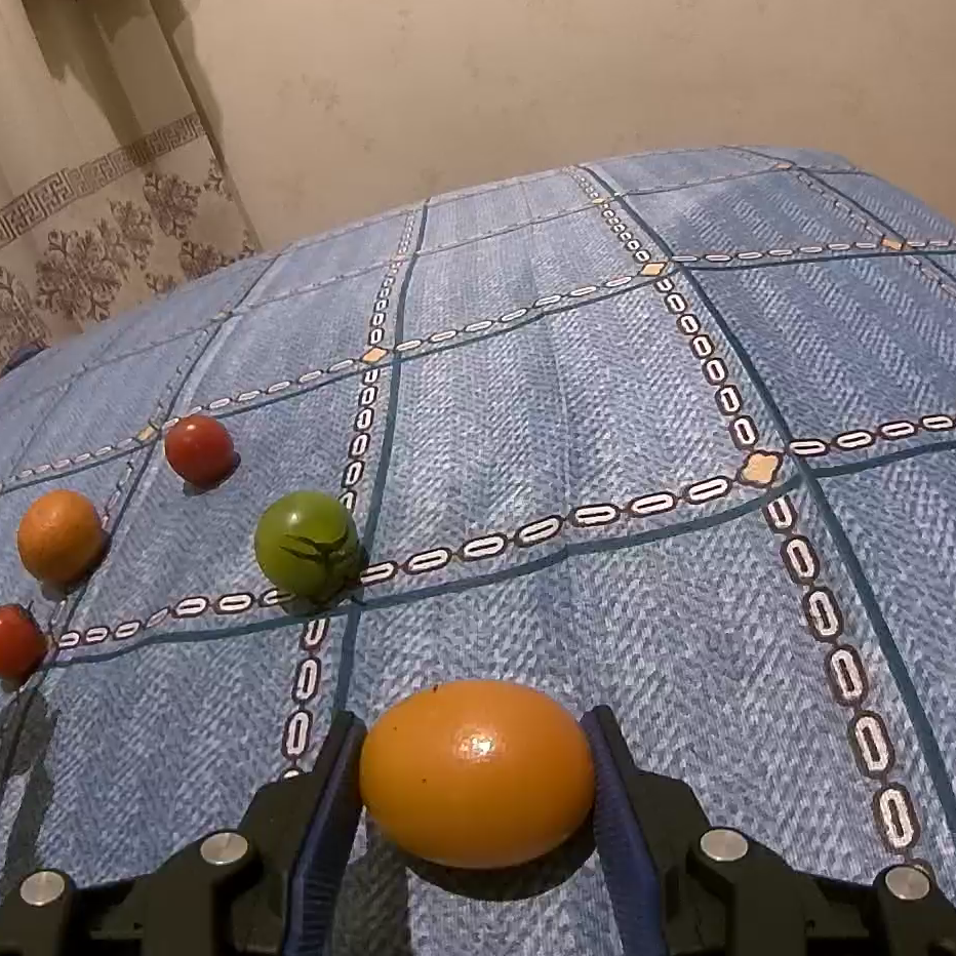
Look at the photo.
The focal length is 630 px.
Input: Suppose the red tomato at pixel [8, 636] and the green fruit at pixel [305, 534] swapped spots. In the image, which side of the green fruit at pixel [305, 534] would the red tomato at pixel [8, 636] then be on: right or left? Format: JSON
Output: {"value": "right"}
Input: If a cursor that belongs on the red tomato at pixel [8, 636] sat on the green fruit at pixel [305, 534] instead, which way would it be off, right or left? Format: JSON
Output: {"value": "right"}
